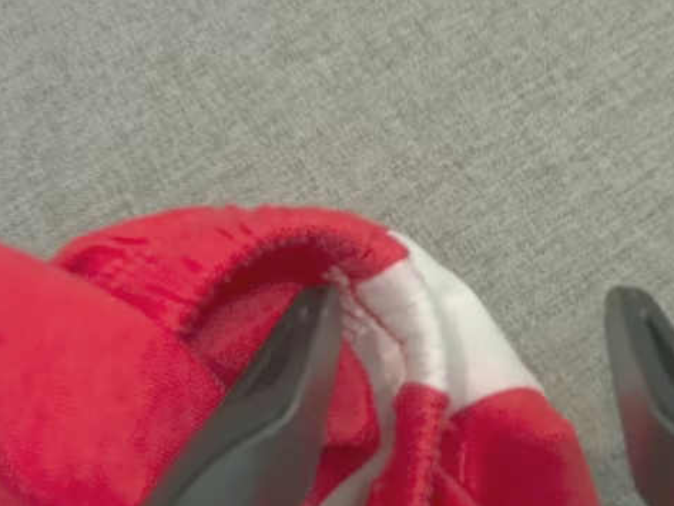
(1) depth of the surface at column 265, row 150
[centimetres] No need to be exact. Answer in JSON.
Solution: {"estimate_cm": 15}
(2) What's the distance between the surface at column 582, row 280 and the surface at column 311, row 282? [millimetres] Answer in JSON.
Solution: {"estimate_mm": 53}
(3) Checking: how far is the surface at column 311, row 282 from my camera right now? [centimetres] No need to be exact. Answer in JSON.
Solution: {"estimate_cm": 10}
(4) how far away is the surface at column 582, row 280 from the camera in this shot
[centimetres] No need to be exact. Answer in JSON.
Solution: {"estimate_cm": 12}
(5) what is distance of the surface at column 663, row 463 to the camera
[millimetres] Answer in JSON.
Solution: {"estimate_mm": 78}
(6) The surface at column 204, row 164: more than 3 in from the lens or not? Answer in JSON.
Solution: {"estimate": true}
